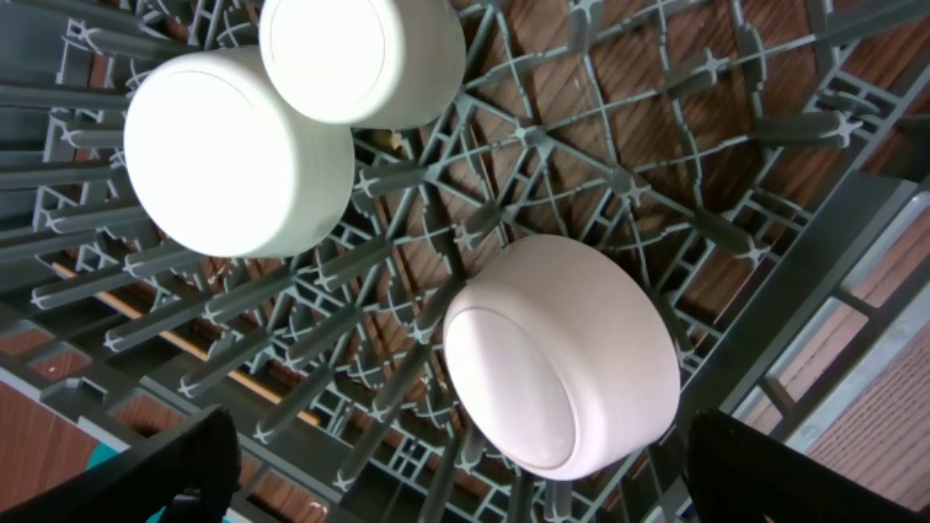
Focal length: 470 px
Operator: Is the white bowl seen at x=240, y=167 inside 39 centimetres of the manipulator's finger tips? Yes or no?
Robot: yes
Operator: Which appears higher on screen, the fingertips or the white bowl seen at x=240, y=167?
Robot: the white bowl seen at x=240, y=167
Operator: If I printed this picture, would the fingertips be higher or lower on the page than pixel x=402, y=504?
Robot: higher
